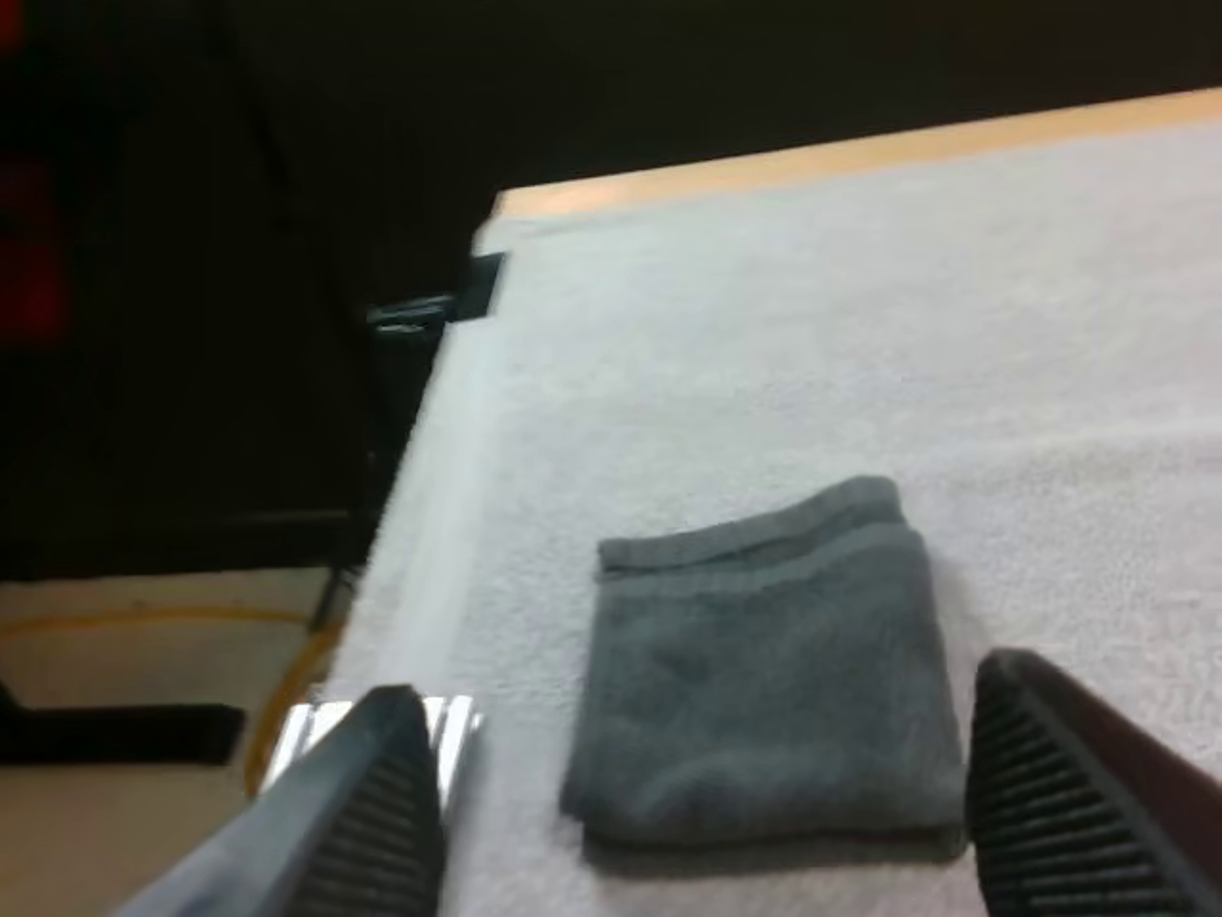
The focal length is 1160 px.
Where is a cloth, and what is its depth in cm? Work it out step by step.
Pixel: (770, 692)
Edge pixels: (590, 652), (943, 670)
Size in the image = sqrt((943 - 590)**2 + (670 - 652)**2) = 353 px
Real size ~ 14.1 cm
Distance = focal length * real size / size in the image = 1160 * 14.1 / 353 = 46.3 cm
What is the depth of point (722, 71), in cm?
99.3
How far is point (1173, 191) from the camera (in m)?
0.65
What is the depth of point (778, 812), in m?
0.41
